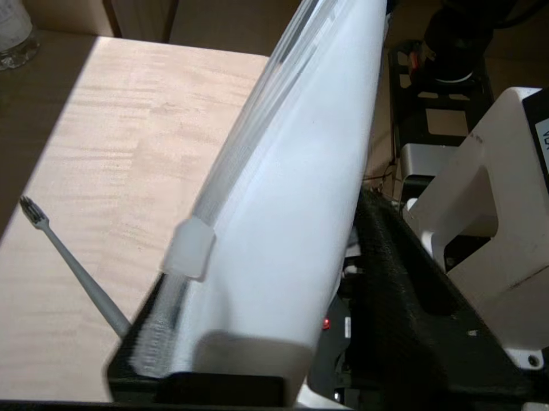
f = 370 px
Operator: What's the depth of the grey toothbrush near (x=77, y=269) in this frame?
Robot: 27.0 centimeters
Operator: Find the distance between the spot at (x=497, y=73) and the grey toothbrush near (x=77, y=269).
Robot: 171.9 centimeters
Operator: Say the depth of the spot at (x=43, y=369).
Robot: 23.8 centimeters
Operator: Please tell me the depth of the spot at (x=418, y=115) as seen from the camera.
Robot: 55.3 centimeters
Operator: Give the range difference of the spot at (x=529, y=76) relative to the spot at (x=537, y=205).
Robot: 129.1 centimeters
Operator: What's the distance from my viewpoint to the spot at (x=497, y=73)?
Robot: 151.3 centimeters
Operator: Under 20 centimeters from the camera, the spot at (x=82, y=71)?
Robot: no
Operator: distance from the spot at (x=537, y=205) to the spot at (x=43, y=369)?
Robot: 33.3 centimeters
